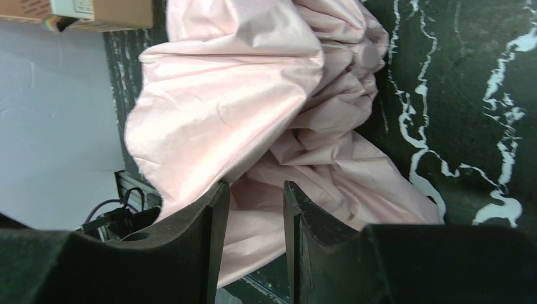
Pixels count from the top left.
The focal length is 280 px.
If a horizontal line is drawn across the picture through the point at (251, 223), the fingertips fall above it.
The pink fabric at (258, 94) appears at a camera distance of 14.9 centimetres.
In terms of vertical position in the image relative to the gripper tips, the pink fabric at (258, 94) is further up.
